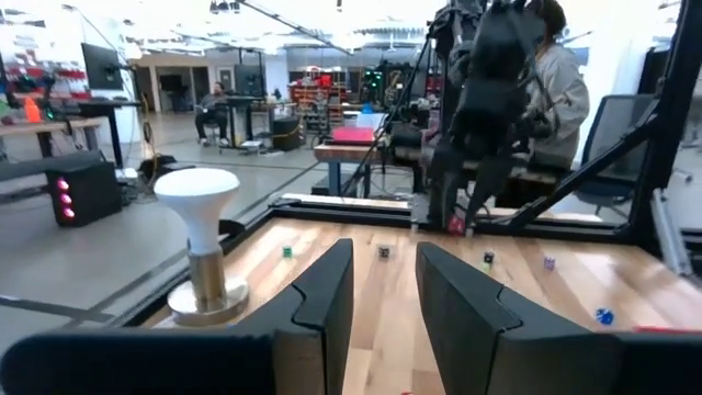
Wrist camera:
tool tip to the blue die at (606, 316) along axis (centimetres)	25.2
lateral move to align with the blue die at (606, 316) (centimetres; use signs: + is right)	29.1
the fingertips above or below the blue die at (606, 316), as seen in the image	above
